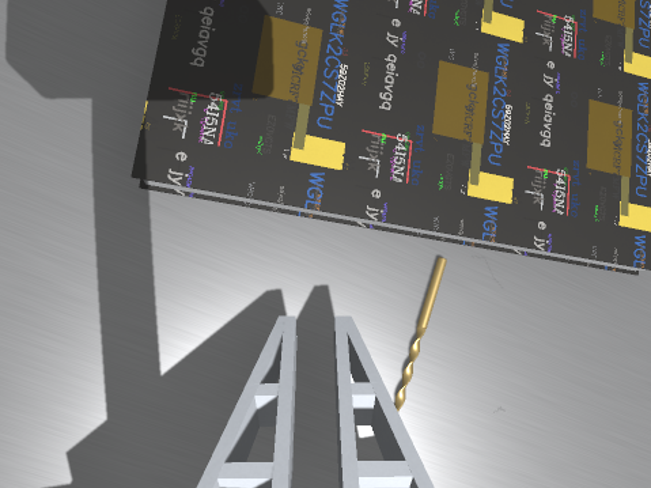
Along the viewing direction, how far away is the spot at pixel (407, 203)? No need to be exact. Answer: Close to 15 cm.
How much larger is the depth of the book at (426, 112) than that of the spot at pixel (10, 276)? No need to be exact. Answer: It's 2 cm deeper.
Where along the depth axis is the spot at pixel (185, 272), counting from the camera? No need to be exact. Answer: 15 cm, roughly.
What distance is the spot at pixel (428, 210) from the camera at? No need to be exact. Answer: 16 cm from the camera.
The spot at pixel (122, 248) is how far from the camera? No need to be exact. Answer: It's 15 cm away.
